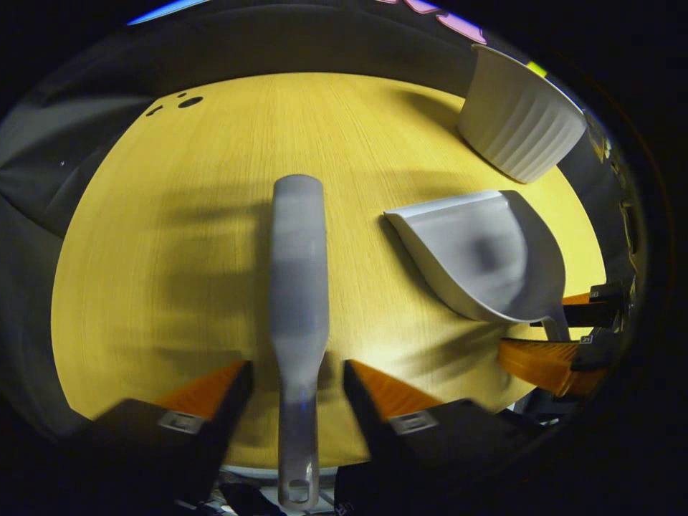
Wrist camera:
camera depth of the surface at (x=333, y=361):
6 inches
the surface at (x=185, y=216) camera distance:
7 inches
depth reading for the surface at (x=458, y=385):
6 inches
camera-nearest of the surface at (x=136, y=375) and the surface at (x=426, y=202):
The surface at (x=136, y=375)
the surface at (x=261, y=160) minus the surface at (x=286, y=287) depth:
4 inches
